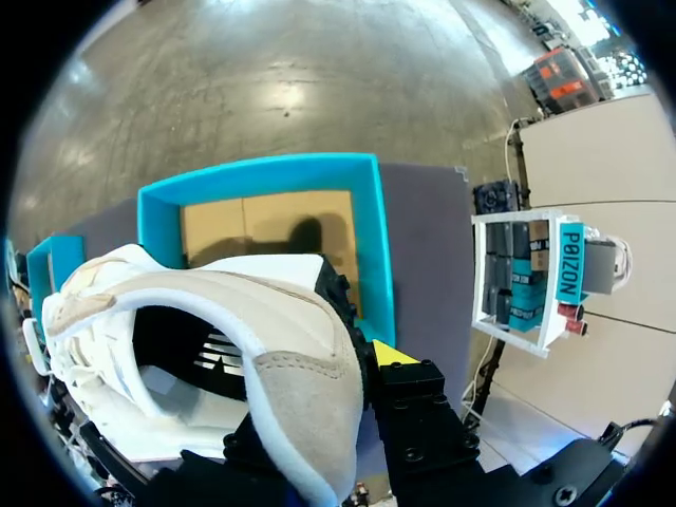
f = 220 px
Estimate the distance between the camera and the spot at (469, 237). Round it. Write numbers in words.
Fifty-two centimetres
Estimate the distance between the camera and the spot at (263, 224). Round it. Write numbers in words.
Thirty-nine centimetres
Estimate the distance between the camera and the spot at (251, 89). Round it. Write numbers in words.
One hundred one centimetres
Estimate the distance between the camera and the spot at (456, 299). Round it. Write numbers in words.
Fifty-two centimetres
Estimate the distance between the camera and the spot at (278, 78). Round it. Write numbers in words.
One hundred five centimetres
Estimate the distance between the camera and the spot at (371, 138). Round it. Write numbers in words.
One hundred twenty-three centimetres
From where this photo was taken, how far away is the spot at (463, 321)? Round it. Write numbers in words.
Fifty-four centimetres
If you stretched a string from the spot at (463, 321) straight to the spot at (371, 138), how long would it be? Round it. Write numbers in words.
One hundred seventeen centimetres
